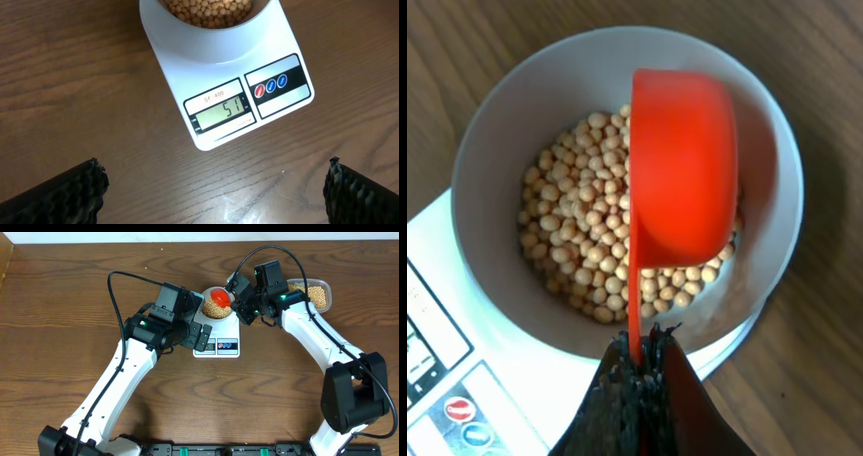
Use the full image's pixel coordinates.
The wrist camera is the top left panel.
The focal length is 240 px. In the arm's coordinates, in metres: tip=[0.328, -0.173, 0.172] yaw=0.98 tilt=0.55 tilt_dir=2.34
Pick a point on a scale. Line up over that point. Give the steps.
Scale: pixel (273, 44)
Spot straight below the gripper: (196, 138)
Offset right in the picture ≈ 0.085 m
Offset up in the picture ≈ 0.105 m
Picture right, in the arm's axes = (cos(yaw), sin(yaw)) = (cos(0.98), sin(0.98)) = (0.557, 0.830)
Picture up, in the arm's axes = (-sin(yaw), cos(yaw)) = (-0.830, 0.557)
Move = offset right × picture right + offset up × picture up = 0.085 × (0.557, 0.830) + 0.105 × (-0.830, 0.557) = (-0.040, 0.129) m
Target = tip + move = (0.328, -0.173) + (-0.040, 0.129) = (0.288, -0.044) m
Length of the move = √((-0.040)² + 0.129²) = 0.135 m
Lined up already (within 0.02 m)? 0.135 ≥ 0.02, so no
